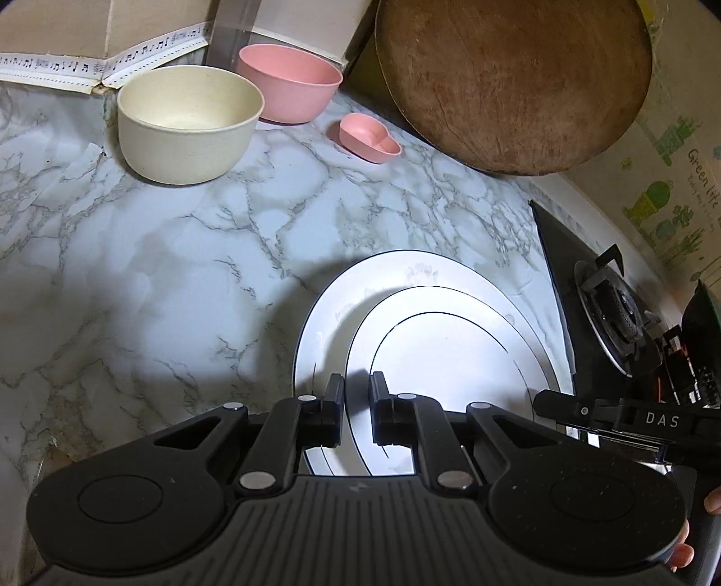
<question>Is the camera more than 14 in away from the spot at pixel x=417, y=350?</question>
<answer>no</answer>
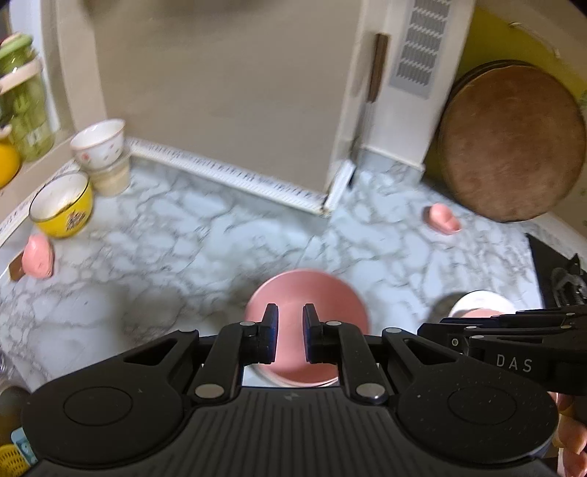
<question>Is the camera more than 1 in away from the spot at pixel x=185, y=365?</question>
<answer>yes</answer>
